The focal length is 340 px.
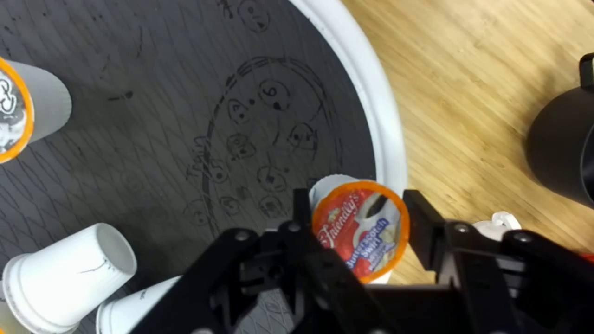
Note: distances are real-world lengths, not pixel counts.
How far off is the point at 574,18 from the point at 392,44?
191 mm

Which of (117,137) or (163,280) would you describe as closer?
(117,137)

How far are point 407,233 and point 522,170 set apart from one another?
12.22 inches

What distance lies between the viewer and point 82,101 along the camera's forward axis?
0.598 feet

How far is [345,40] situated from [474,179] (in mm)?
289

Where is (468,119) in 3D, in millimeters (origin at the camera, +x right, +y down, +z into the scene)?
(188, -53, 374)

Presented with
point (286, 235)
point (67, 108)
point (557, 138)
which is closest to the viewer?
point (286, 235)

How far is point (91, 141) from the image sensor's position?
0.187 metres

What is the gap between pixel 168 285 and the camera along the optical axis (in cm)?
18.8

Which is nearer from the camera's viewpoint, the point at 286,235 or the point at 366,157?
the point at 286,235

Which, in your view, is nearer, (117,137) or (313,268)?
(313,268)

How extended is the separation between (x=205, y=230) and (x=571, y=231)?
0.433 metres

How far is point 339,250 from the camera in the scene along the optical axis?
15.7 cm

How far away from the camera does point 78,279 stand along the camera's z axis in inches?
6.46

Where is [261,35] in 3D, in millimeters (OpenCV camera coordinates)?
(-19, -70, 178)

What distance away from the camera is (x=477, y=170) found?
387mm

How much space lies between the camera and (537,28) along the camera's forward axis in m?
0.355

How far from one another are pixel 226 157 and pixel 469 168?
0.305 meters

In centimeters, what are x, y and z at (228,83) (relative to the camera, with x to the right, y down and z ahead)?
(-3.7, -4.6, 18.4)

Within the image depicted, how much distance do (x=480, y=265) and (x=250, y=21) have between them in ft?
0.498

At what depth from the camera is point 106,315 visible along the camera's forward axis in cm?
18.0

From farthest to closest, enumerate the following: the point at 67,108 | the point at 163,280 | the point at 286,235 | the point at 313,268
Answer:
the point at 163,280
the point at 67,108
the point at 286,235
the point at 313,268

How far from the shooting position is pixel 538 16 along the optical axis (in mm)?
352
